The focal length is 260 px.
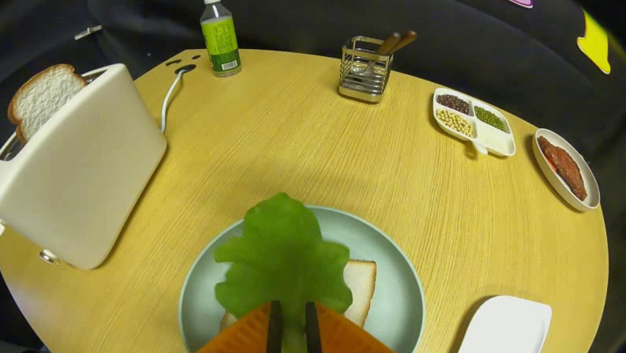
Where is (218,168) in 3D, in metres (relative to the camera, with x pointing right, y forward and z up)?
(-0.117, 0.308, 0.014)

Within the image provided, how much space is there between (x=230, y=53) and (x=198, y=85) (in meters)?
0.10

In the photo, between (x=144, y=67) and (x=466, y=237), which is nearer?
(x=466, y=237)

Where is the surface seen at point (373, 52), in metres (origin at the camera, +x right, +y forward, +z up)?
(0.091, 0.338, 0.213)

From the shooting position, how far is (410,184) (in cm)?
29.7

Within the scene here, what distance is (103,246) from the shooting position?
19.6cm

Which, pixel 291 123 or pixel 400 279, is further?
pixel 291 123

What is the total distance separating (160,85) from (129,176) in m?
0.38

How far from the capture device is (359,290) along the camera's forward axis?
0.18m

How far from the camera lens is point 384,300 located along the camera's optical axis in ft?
0.62

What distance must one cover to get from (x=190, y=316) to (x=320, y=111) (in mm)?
357

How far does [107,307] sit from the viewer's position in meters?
0.17

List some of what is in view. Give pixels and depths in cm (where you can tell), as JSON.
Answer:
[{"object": "wire holder", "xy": [365, 71]}, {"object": "pale green plate", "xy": [397, 268], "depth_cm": 20.1}, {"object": "round wooden table", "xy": [273, 139], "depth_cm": 34.6}, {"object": "white tray", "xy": [503, 345]}, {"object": "small dish", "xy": [565, 168]}, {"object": "green-labelled bottle", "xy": [219, 36], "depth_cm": 39.9}]

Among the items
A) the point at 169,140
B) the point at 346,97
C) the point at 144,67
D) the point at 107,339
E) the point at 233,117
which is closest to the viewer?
the point at 107,339

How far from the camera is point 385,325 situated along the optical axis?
17.4 centimetres

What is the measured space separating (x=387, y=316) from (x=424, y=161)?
0.23m

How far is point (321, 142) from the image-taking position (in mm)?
343

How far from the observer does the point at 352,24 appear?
1.605 feet
